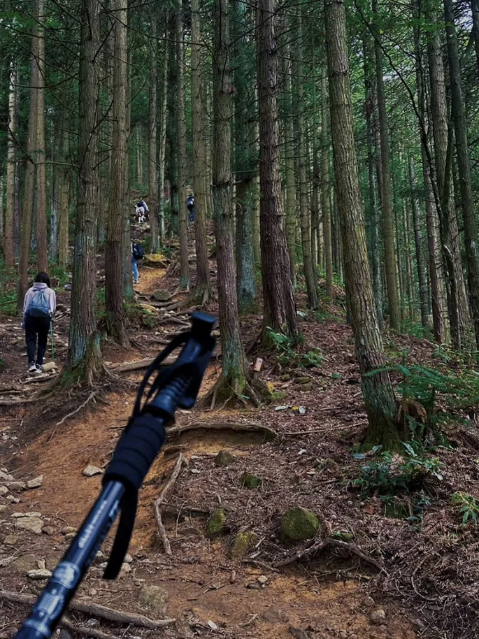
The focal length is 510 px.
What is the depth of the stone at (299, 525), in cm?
400.8
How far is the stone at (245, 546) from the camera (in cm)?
408.2
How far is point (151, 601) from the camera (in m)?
3.430
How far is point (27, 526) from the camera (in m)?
4.660
